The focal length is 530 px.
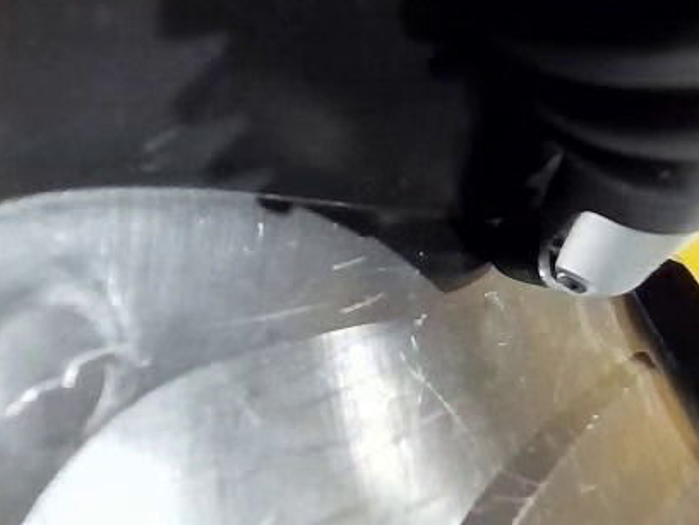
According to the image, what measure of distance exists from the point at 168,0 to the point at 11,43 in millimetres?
22

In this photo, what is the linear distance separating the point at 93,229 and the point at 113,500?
0.04 m

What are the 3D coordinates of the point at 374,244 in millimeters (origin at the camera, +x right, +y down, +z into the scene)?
(5, -4, 116)

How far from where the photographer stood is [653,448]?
0.14m

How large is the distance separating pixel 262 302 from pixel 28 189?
1.70 inches

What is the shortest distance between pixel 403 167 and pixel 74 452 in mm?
74

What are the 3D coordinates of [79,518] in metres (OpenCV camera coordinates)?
(-0.041, 0.039, 0.078)

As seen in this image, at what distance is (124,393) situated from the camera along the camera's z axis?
0.09 m

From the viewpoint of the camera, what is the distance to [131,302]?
90mm

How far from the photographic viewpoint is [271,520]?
92 mm

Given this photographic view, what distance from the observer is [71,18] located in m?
0.07

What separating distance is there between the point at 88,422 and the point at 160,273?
0.088 feet

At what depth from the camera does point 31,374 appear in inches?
3.17

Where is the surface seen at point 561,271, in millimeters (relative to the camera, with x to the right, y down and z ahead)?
(41, 2, 106)

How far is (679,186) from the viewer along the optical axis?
3.12 inches

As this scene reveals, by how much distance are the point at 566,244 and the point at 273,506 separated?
0.07 meters

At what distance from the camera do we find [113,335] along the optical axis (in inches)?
3.45

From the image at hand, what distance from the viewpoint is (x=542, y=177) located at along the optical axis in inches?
4.04
